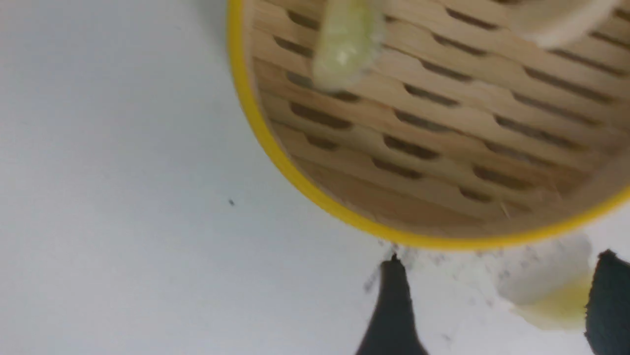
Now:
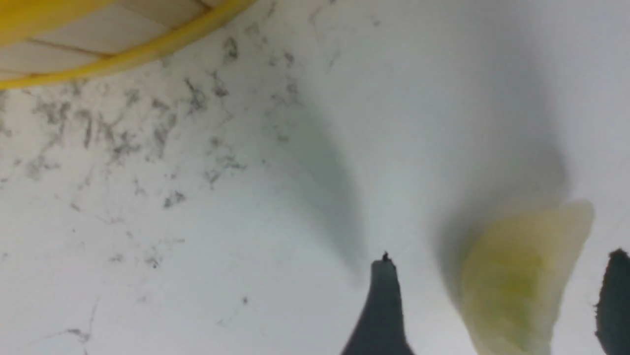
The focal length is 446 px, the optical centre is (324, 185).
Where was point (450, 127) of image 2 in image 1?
out of view
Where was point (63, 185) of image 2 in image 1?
[453, 271]
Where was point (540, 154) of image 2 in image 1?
out of view
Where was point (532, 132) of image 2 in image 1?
out of view
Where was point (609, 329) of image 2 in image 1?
on the gripper
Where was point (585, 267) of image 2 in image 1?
out of view
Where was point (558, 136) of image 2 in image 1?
out of view
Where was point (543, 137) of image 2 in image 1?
out of view
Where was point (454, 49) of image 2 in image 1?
out of view
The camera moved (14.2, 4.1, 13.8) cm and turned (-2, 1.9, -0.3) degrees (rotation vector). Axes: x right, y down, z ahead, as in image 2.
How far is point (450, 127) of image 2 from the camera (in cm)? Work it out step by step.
In image 1: out of view, so can't triangulate
Estimated depth ~ 12.8 cm
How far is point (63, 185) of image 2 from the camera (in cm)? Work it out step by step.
In image 1: (453, 271)
Lens distortion: small
Corrected for the turn = (453, 271) rotated by (2, -1.9, 0.3) degrees = (436, 255)
Shift in x = 436 - 63 = 373 px
Pixels from centre = 436 - 324 = 112 px
Depth = (focal length * move right - pixels from centre * move ahead) / shift = (446 * 14.2 - 112 * 13.8) / 373 = (6333.2 - 1545.6) / 373 = 4787.6 / 373 = 12.8 cm
